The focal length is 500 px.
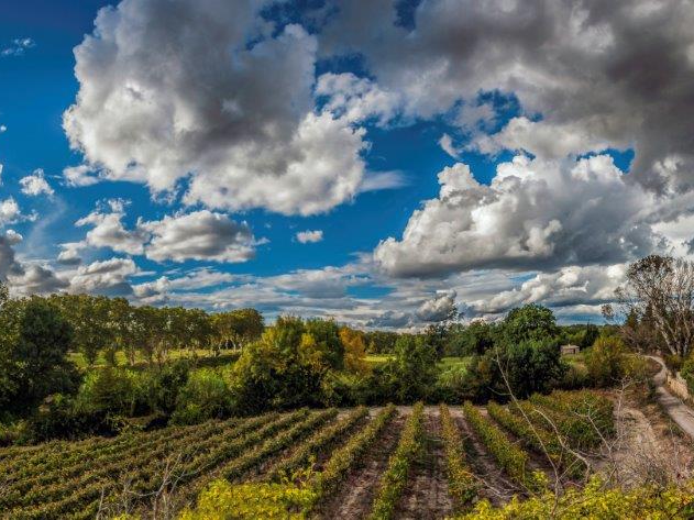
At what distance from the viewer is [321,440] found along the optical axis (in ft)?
75.0

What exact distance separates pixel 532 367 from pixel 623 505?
116 feet

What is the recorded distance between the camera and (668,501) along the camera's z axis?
5397mm

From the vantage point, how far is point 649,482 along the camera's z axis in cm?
601

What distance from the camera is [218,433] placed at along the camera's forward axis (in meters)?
28.4

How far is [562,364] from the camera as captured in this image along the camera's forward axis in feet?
130

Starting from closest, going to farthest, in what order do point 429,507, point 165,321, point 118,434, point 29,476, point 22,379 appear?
1. point 429,507
2. point 29,476
3. point 118,434
4. point 22,379
5. point 165,321

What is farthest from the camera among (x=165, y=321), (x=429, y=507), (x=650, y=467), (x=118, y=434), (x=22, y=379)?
(x=165, y=321)

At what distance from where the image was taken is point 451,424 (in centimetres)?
2563

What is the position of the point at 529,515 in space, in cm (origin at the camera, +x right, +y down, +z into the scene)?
(208, 290, 562)

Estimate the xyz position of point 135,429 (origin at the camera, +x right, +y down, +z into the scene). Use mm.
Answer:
(-13142, 10589, 31608)

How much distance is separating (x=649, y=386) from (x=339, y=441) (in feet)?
71.1

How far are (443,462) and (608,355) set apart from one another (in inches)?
968

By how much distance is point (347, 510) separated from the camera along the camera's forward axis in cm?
1584

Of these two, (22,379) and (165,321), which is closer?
(22,379)

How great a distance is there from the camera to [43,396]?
38.5 meters

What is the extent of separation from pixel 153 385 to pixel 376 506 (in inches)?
1013

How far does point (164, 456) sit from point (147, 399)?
13.2 meters

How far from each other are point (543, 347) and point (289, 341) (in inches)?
793

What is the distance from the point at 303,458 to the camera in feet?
65.2

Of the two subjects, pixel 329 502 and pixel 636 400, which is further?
pixel 636 400

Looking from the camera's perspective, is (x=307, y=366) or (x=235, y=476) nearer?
(x=235, y=476)

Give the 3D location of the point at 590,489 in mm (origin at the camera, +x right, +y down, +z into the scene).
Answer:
(2862, 2708, 5810)
